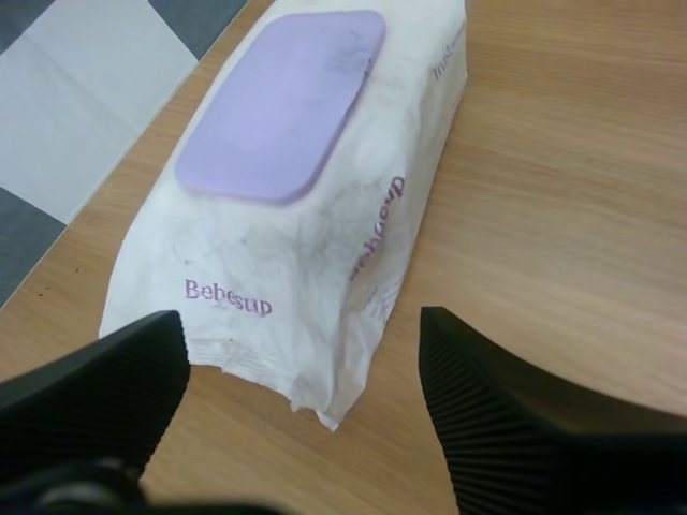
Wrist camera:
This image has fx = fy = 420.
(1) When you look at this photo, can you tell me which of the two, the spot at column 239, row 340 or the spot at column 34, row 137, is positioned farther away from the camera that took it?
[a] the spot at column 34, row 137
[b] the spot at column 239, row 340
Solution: a
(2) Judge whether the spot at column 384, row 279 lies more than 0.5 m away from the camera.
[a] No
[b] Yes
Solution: a
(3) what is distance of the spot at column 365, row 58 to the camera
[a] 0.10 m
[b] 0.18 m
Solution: b
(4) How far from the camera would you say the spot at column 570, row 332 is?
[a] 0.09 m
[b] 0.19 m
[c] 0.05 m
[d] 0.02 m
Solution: b
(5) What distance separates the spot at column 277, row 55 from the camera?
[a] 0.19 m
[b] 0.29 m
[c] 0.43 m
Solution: a
